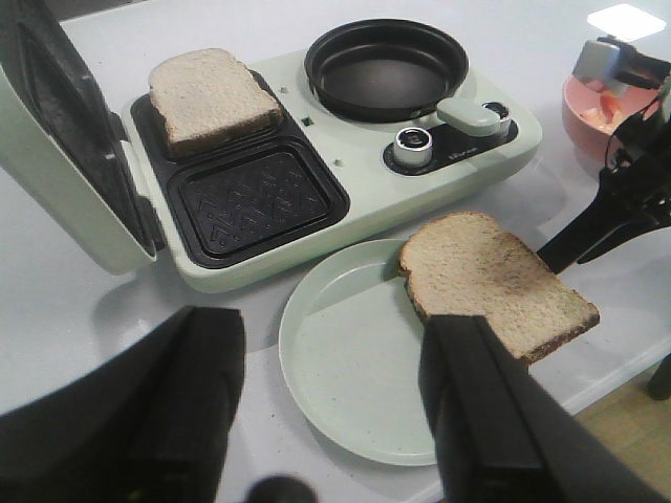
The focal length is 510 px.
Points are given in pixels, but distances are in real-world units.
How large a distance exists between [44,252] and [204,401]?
1.517 ft

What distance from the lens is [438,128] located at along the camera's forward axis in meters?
0.478

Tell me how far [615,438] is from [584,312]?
3.133 feet

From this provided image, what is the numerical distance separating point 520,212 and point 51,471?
0.482m

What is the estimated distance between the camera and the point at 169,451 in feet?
0.246

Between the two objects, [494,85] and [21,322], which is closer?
[21,322]

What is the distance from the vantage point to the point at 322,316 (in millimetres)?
415

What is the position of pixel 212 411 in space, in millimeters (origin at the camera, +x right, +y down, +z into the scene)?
(-20, 30, 84)

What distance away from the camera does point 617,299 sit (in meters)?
0.429

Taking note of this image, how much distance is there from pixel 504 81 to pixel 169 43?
44.6cm

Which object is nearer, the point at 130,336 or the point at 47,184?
the point at 47,184

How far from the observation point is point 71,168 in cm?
27.0

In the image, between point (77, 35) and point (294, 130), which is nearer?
point (294, 130)

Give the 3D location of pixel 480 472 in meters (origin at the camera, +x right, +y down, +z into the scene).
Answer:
(0.020, 0.034, 0.073)

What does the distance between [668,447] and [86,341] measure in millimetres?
1212

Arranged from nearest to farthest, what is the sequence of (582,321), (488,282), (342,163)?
1. (582,321)
2. (488,282)
3. (342,163)

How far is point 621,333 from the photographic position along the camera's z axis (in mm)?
408

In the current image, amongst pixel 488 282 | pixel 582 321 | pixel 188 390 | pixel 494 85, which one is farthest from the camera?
pixel 494 85

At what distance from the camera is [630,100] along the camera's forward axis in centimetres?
54.5

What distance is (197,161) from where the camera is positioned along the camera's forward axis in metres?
0.462

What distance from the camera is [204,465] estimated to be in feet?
0.254

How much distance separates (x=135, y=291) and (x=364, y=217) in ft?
0.678

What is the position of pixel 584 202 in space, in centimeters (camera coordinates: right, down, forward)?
(23.8, -2.4, 49.7)
